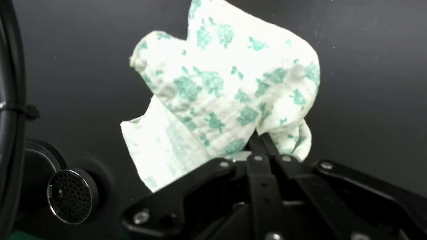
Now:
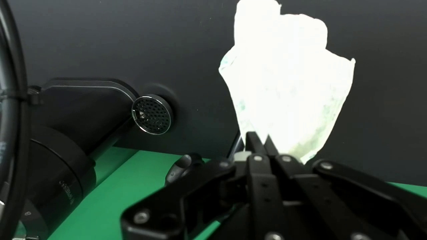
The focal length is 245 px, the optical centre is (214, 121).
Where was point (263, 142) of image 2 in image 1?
moved
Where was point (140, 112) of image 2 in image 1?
[60, 190]
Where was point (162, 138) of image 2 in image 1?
[77, 228]
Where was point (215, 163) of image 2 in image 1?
on the gripper
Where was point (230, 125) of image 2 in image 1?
hidden
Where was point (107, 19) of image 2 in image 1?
[56, 76]
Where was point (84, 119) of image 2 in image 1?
out of view
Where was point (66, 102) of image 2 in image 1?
out of view
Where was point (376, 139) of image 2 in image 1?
out of view
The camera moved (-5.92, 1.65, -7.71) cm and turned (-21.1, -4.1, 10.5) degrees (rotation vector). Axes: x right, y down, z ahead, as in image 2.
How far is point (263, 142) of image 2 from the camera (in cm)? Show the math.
Same point in image 1: it moved, so can't triangulate
Depth ≈ 14.9 cm
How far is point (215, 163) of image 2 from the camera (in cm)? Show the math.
Same point in image 1: it moves with the camera, so can't triangulate
Depth ≈ 11.9 cm
